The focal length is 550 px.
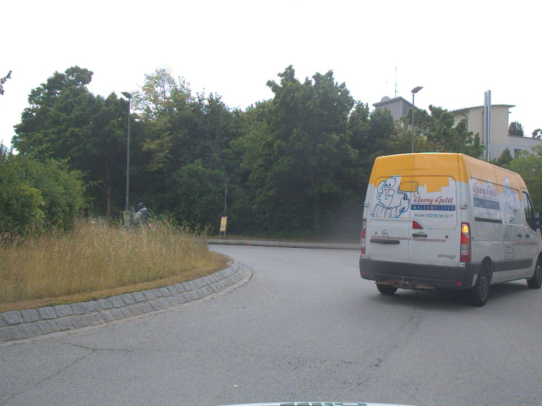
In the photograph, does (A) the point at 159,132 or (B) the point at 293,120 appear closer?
(B) the point at 293,120

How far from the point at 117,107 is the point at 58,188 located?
2464 centimetres

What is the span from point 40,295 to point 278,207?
25.6 meters

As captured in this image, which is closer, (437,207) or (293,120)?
(437,207)

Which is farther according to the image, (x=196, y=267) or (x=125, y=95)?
(x=125, y=95)

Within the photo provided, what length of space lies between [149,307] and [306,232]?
24.4m

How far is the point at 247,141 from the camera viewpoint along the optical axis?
32556 mm

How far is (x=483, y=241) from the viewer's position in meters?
8.97

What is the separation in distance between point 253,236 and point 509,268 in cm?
2299

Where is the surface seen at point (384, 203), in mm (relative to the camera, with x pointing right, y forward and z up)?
(1919, 9191, -13)

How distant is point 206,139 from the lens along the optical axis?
121ft

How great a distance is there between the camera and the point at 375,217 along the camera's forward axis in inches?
365

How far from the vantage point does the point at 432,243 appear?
28.3ft

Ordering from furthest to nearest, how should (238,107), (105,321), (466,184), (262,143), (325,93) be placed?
(238,107), (262,143), (325,93), (466,184), (105,321)

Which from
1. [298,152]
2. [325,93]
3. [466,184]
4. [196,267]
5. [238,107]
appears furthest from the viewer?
[238,107]

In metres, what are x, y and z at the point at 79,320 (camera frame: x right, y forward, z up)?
(-2.31, 6.72, -1.35)

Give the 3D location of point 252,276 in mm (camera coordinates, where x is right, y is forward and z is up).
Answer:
(-402, 11997, -1534)

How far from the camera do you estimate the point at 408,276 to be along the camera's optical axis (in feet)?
29.1

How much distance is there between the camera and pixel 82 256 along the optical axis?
8.82 meters

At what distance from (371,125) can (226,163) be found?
9.60m

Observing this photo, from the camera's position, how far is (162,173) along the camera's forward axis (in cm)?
4075

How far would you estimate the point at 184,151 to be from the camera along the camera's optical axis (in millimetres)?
35622

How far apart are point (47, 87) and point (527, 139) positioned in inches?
1794
